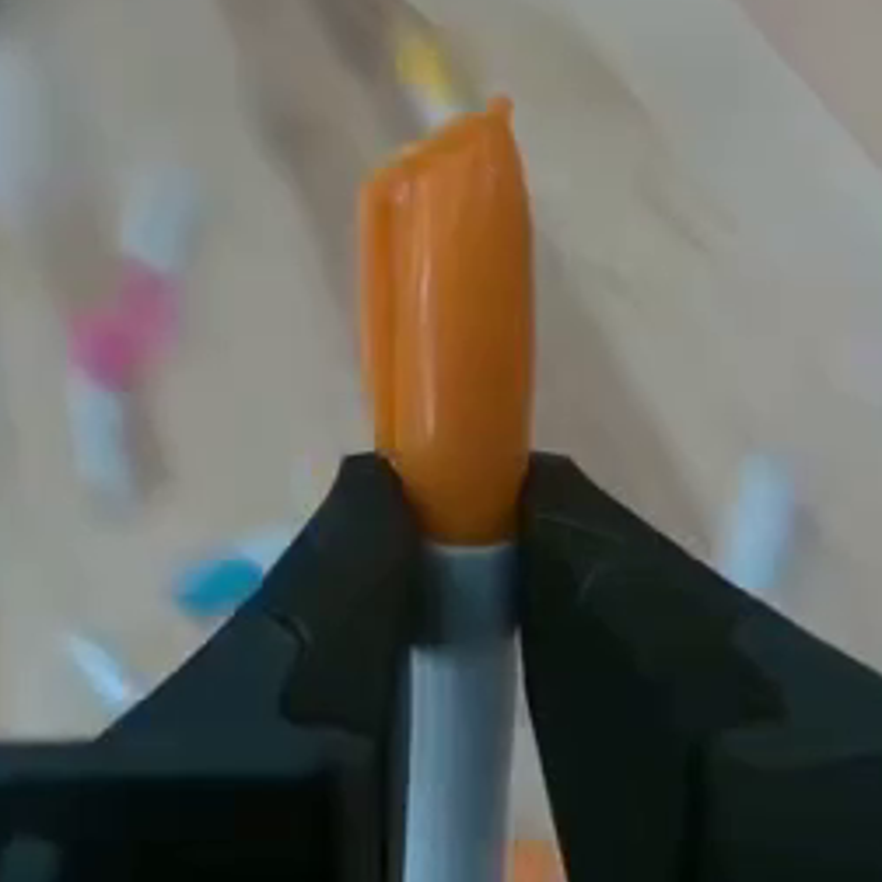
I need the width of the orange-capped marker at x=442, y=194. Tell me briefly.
I'd put it at 0.6 in.
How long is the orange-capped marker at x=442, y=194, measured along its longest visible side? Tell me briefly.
It measures roughly 1.4 in.
